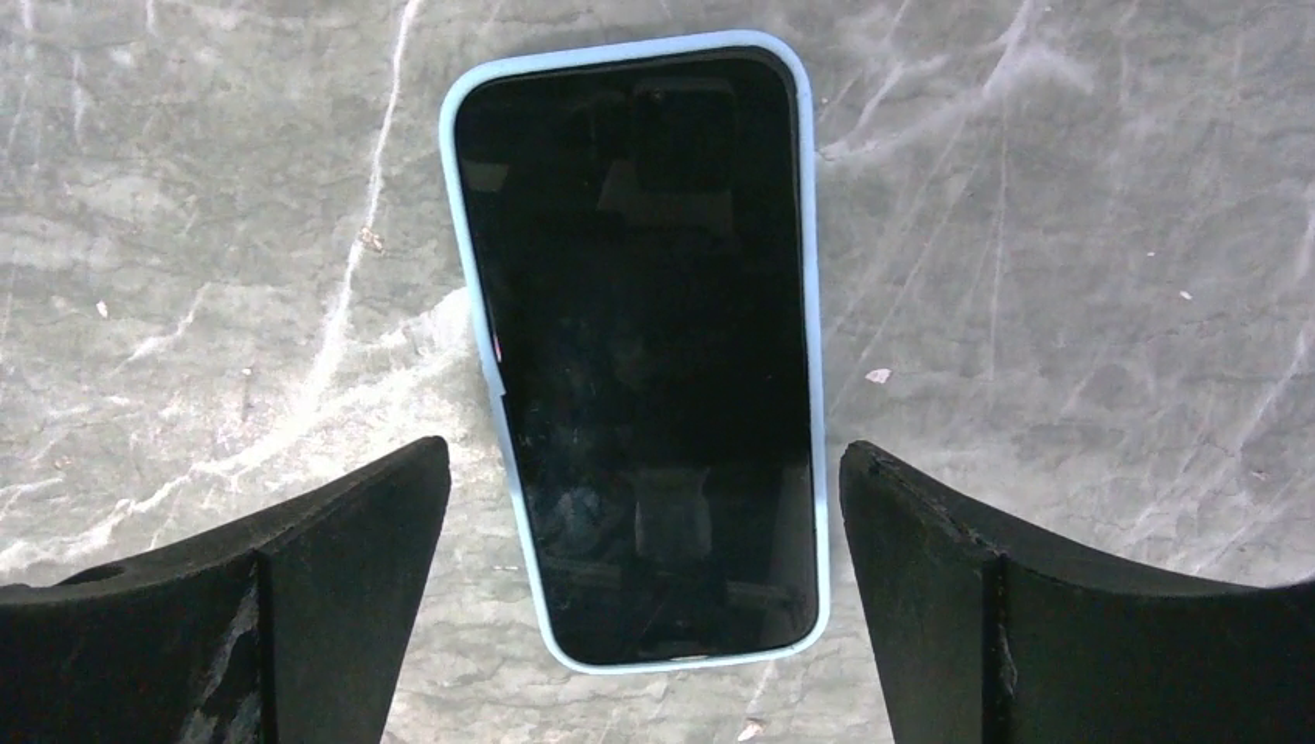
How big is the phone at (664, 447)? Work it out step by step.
Physical size ≈ 15.2 cm
Endpoints: (616, 46), (691, 668)
Apparent size = √((691 − 616)² + (668 − 46)²) = 627 px
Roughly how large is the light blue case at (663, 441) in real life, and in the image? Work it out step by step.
Physical size ≈ 15.2 cm
Endpoints: (616, 44), (691, 667)
Apparent size = √((691 − 616)² + (667 − 44)²) = 627 px
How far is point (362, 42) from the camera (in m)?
0.140
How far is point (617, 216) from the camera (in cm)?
14.3
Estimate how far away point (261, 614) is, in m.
0.082
